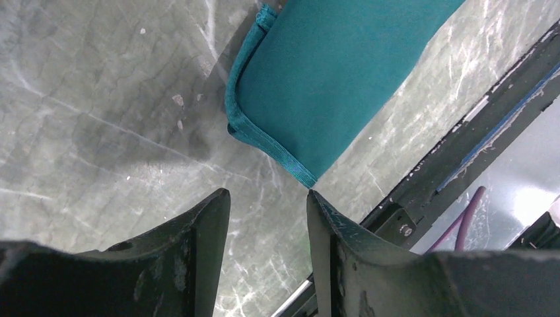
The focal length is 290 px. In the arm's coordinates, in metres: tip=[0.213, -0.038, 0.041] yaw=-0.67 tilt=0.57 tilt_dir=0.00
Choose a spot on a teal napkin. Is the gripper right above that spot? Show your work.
Teal napkin: pixel (329, 54)
Where the gripper would land: (243, 161)
Error right in the picture ≈ 0.040 m
Error up in the picture ≈ 0.065 m
Picture right, in the arm's axes = (cos(yaw), sin(yaw)) = (cos(-0.67), sin(-0.67)) = (0.784, -0.621)
Picture up, in the arm's axes = (-sin(yaw), cos(yaw)) = (0.621, 0.784)
Move = error right · picture right + error up · picture up = 0.040 · (0.784, -0.621) + 0.065 · (0.621, 0.784) = (0.072, 0.026) m
Goal = tip + move = (0.213, -0.038) + (0.072, 0.026) = (0.285, -0.012) m
Distance to move = √(0.072² + 0.026²) = 0.077 m
Lined up (within 0.02 m)? 0.077 ≥ 0.02, so no
